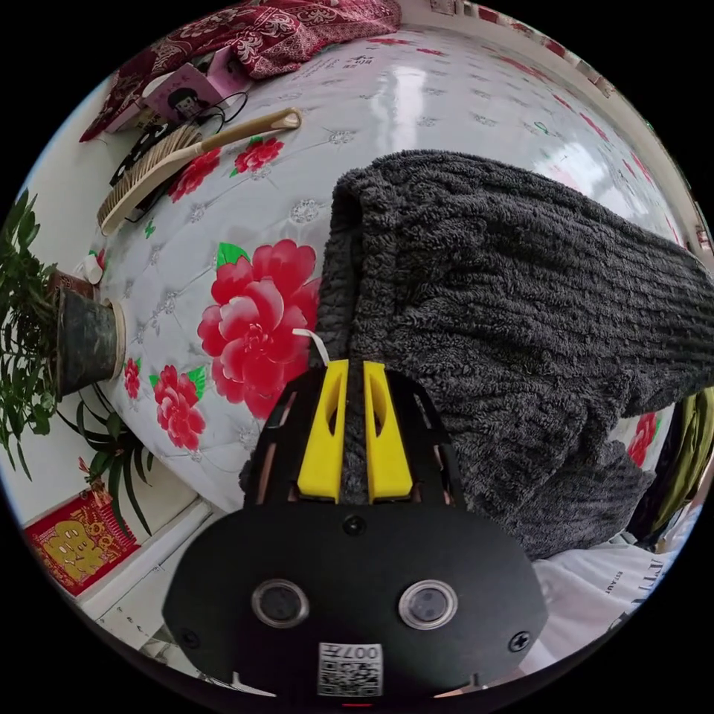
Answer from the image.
**Question:** I need the actual distance from the surface at (x=208, y=210) to the surface at (x=303, y=302), not the on-screen one. Round it.
**Answer:** 0.23 metres

**Question:** Can you estimate how far the surface at (x=208, y=294) is from the surface at (x=184, y=325)? Round it.
**Answer:** 0.06 metres

**Question:** How far does the camera sit from the surface at (x=208, y=294)? Round it.
**Answer:** 0.22 metres

**Question:** How far is the surface at (x=184, y=325) from me, looking through this camera? Round it.
**Answer:** 0.23 metres

